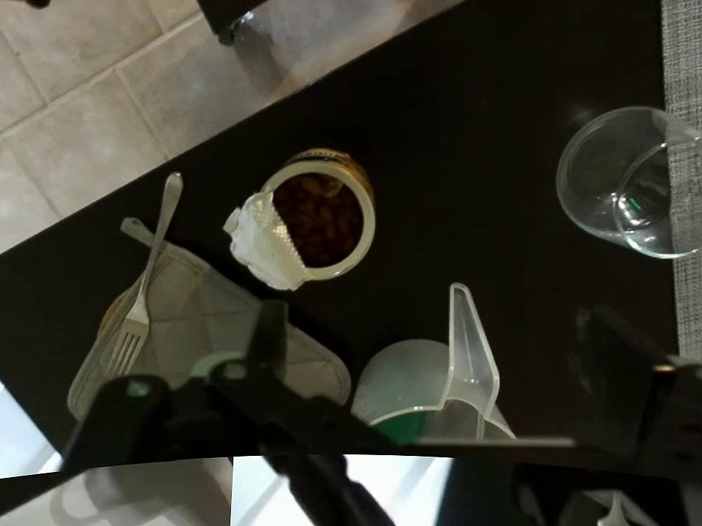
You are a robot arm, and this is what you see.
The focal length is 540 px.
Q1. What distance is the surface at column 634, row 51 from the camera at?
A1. Roughly 37.9 centimetres.

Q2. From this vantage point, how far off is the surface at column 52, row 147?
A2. Roughly 119.8 centimetres.

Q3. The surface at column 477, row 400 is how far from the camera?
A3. Roughly 35.0 centimetres.

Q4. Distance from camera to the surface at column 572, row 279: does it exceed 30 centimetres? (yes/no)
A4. Yes.

